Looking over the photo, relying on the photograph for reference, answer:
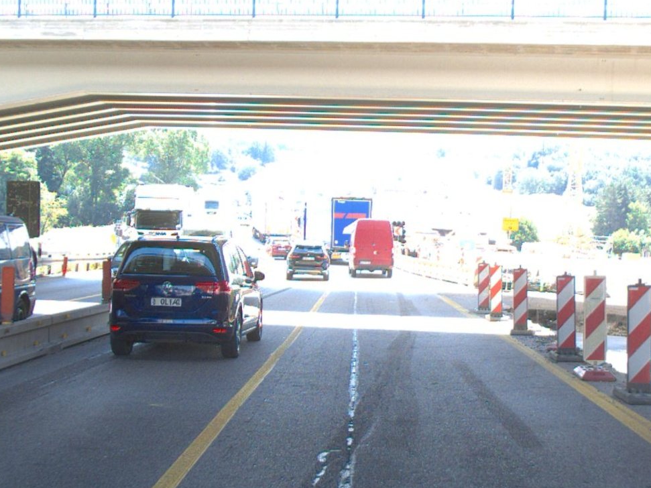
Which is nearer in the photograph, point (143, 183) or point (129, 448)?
point (129, 448)

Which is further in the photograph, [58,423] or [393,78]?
[393,78]

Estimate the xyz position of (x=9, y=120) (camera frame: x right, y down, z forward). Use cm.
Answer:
(-1042, -390, 3656)

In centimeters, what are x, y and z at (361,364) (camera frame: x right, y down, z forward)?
(50, 157, 1471)

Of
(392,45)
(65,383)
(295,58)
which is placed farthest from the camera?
(295,58)

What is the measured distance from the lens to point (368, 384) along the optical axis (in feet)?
41.6

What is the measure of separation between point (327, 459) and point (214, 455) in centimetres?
86

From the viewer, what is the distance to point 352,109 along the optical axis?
35.2 meters

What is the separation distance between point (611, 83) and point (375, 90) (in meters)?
6.61

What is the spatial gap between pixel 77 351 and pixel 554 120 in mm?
23022

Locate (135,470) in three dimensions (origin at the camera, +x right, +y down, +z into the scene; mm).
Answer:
(-1333, 1514, 7688)

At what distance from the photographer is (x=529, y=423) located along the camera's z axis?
9804 mm

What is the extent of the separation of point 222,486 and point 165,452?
141 centimetres

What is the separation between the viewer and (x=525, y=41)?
92.8ft

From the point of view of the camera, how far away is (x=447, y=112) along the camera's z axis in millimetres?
34369

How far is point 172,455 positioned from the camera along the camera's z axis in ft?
26.7

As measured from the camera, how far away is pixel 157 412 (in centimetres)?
1028

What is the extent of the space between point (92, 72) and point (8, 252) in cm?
1751

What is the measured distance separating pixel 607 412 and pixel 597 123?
25.5m

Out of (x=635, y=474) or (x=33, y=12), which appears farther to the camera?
(x=33, y=12)

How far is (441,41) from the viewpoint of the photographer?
28.9 meters

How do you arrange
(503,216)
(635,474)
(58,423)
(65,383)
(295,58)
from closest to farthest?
(635,474), (58,423), (65,383), (295,58), (503,216)

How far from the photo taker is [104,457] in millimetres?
8091
